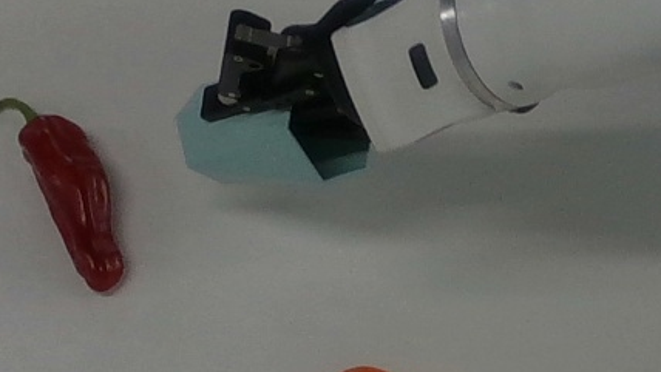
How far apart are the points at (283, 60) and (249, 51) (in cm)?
2.2
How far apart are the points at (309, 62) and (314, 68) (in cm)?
0.8
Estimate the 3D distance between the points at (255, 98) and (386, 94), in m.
0.166
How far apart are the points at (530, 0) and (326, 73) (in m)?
0.142
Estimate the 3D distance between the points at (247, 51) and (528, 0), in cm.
18.3
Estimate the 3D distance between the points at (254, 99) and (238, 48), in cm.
6.2
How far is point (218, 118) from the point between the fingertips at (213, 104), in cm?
1.2
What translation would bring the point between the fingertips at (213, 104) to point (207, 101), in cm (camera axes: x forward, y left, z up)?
-1.9, 0.1, -0.2
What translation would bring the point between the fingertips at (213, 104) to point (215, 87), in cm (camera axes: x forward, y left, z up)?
-2.1, -0.4, 0.7
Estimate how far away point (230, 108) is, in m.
0.828
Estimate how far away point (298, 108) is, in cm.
80.3
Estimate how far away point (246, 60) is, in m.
0.763
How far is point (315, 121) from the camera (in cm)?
83.0
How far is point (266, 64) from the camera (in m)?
0.801
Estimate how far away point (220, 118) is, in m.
0.846
